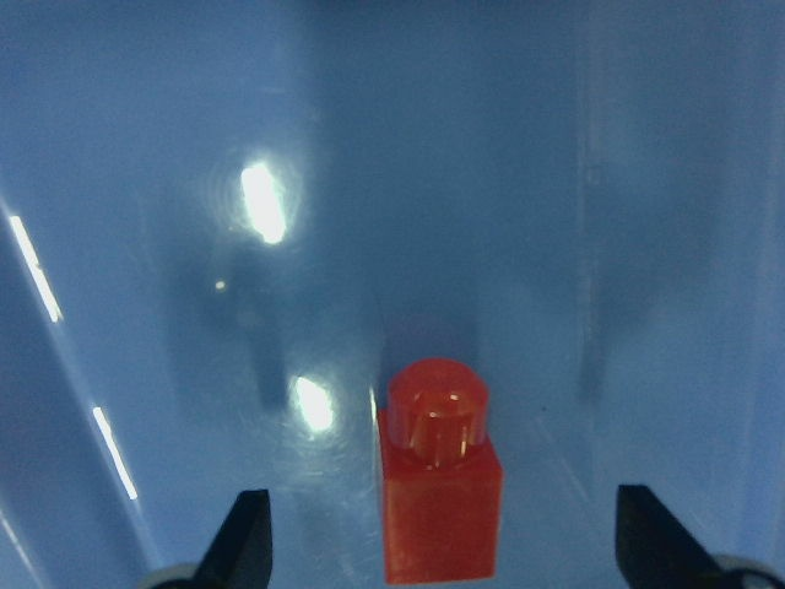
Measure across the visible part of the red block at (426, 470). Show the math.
Physical size ≈ 3.1 cm
Edge pixels: (383, 473), (500, 467)
Apparent size = sqrt((500 - 383)^2 + (473 - 467)^2) = 117 px
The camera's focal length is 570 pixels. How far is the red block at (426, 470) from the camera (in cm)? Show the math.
Distance from the camera = focal length * physical size / apparent size = 570 * 3.1 / 117 = 15.1 cm
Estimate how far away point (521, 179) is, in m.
0.151
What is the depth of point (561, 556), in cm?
21.8
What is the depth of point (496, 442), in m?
0.190
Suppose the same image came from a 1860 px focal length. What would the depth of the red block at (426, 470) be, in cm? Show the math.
Distance from the camera = focal length * physical size / apparent size = 1860 * 3.1 / 117 = 49.3 cm
